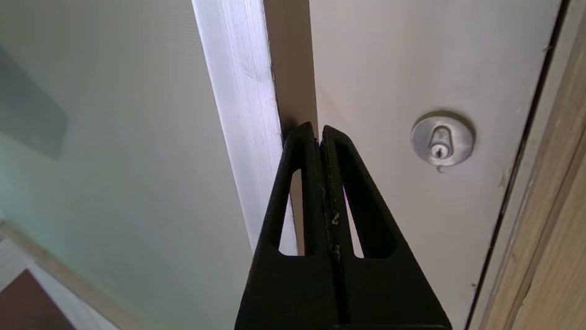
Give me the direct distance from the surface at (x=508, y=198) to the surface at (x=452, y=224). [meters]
About 0.055 meters, straight-line.
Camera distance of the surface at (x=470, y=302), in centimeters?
Approximately 42.1 centimeters.
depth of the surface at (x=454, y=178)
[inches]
Estimated at 13.5 inches.
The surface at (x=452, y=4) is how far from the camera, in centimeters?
Around 26.5 centimeters.
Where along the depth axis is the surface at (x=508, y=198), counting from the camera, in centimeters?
Depth: 33.4 centimeters.
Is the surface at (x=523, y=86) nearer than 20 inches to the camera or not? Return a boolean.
True
